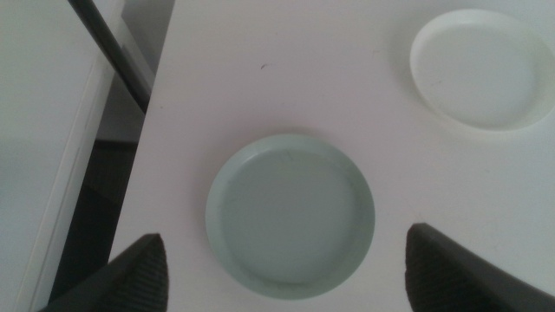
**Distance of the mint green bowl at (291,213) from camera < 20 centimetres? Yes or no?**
No.

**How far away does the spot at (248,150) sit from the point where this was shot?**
About 46.2 centimetres.

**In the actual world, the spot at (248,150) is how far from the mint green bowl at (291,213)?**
About 9.0 centimetres.

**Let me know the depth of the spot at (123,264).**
About 9.5 centimetres.

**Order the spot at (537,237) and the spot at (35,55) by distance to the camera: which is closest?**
The spot at (537,237).

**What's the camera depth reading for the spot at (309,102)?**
About 50.6 centimetres.

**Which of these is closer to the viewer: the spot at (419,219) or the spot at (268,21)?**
The spot at (419,219).

